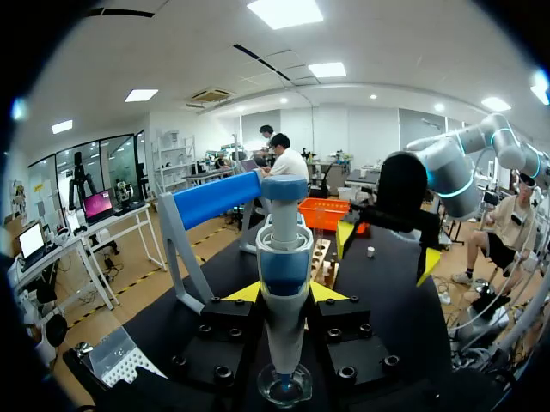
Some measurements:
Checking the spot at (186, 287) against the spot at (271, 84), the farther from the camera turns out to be the spot at (271, 84).
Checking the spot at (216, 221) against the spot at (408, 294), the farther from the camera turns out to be the spot at (216, 221).
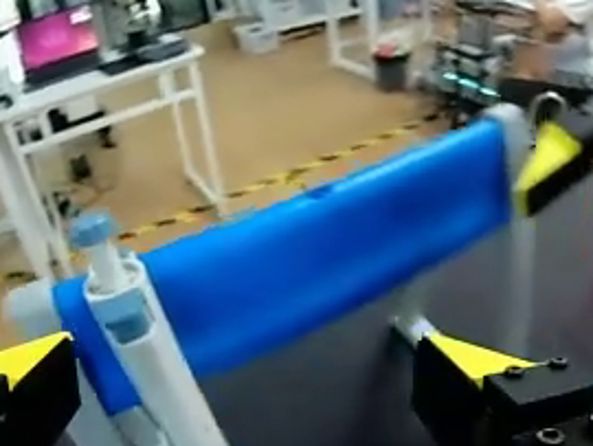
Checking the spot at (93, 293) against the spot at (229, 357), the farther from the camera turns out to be the spot at (229, 357).
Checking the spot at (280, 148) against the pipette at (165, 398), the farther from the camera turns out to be the spot at (280, 148).
